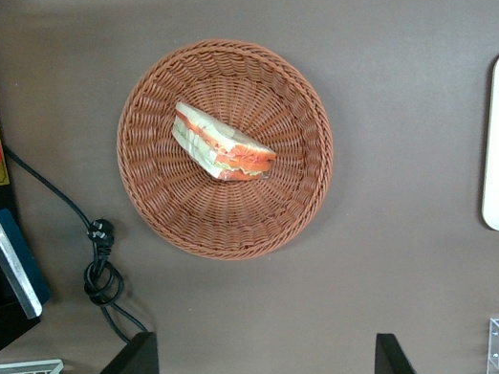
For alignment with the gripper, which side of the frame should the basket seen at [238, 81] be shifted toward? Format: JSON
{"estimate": "right"}
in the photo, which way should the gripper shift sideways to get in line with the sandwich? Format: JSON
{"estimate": "left"}
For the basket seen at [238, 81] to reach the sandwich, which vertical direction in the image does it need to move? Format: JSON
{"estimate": "down"}
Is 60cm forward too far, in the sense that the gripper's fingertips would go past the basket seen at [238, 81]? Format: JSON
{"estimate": true}
